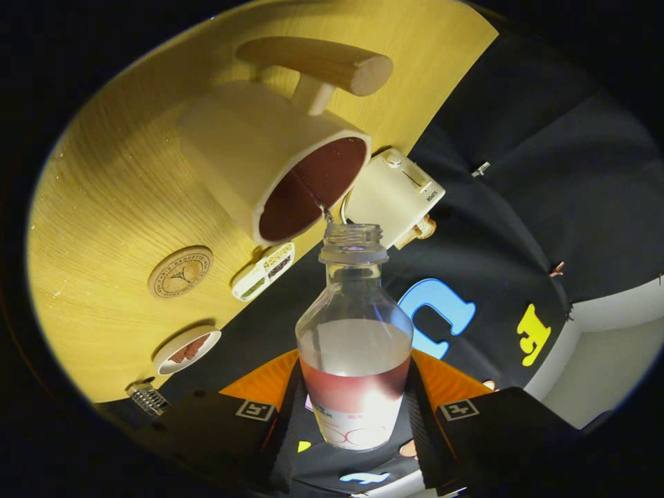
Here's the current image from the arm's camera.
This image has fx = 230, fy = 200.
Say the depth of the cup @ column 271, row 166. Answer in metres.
0.072m.
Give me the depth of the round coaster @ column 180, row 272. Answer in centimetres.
19.3cm.
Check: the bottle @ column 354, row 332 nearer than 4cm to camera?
Nope.
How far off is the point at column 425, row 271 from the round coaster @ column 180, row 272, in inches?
28.2in.
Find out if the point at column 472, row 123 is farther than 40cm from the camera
Yep.
